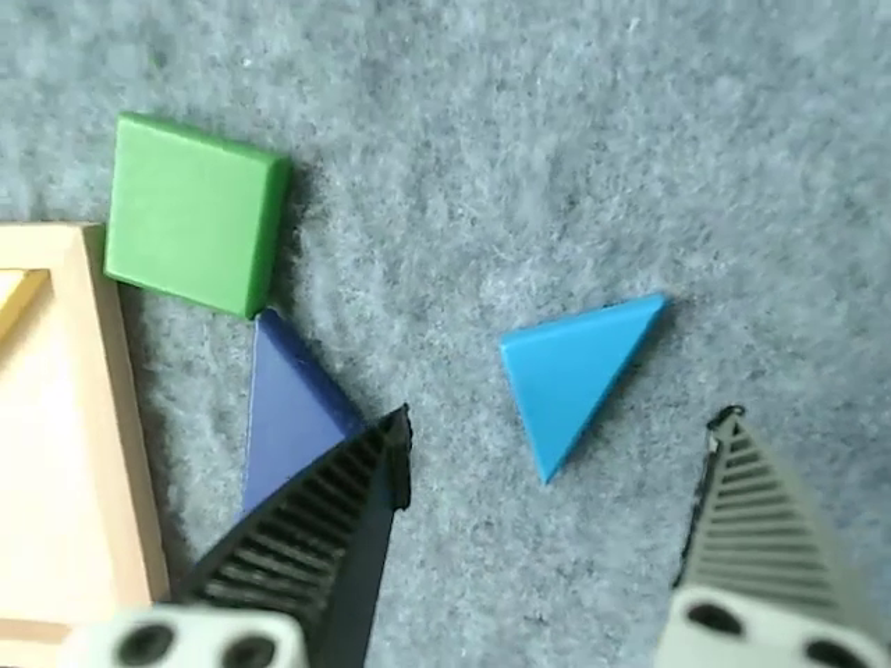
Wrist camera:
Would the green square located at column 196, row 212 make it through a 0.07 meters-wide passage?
yes
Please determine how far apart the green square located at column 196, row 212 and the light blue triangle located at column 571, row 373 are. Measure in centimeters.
Close to 8.3 centimeters.
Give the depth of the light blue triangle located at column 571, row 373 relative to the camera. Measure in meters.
0.128 meters.
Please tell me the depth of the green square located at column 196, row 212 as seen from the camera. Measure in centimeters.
Close to 12.8 centimeters.
